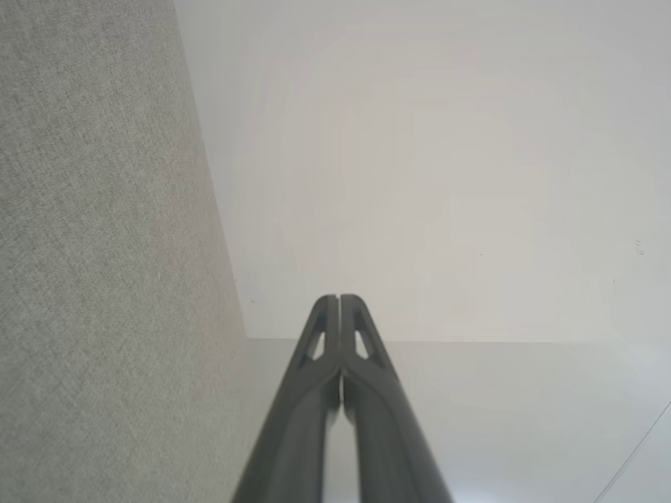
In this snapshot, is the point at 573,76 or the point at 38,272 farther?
the point at 573,76

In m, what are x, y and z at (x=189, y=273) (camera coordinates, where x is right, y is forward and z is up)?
(-0.112, 0.307, -0.016)

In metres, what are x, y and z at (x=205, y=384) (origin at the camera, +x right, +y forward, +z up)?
(-0.111, 0.344, -0.113)

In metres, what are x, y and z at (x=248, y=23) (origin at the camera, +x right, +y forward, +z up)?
(-0.106, 0.469, 0.277)

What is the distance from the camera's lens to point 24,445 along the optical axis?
161mm

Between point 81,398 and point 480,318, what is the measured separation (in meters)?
0.61

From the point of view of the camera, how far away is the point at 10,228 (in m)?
0.15

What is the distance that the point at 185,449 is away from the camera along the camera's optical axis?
307 mm

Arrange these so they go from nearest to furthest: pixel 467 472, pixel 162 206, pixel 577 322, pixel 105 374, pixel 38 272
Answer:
pixel 38 272
pixel 105 374
pixel 162 206
pixel 577 322
pixel 467 472

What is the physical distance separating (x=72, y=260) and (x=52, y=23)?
10.5 centimetres

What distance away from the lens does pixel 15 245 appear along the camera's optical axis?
0.15 m

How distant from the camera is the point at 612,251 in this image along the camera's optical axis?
0.57 m

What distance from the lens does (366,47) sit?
46.7cm

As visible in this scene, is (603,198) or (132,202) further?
(603,198)

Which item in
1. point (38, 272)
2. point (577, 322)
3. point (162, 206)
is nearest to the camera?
point (38, 272)

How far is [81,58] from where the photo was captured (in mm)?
186

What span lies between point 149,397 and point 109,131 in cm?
16.1

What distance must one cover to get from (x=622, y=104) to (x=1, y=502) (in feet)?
2.01

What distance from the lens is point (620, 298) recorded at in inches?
24.21

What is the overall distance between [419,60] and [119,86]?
1.183 ft

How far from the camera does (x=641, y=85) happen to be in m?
0.43

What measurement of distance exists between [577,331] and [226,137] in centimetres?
64.9

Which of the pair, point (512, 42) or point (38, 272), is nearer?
point (38, 272)
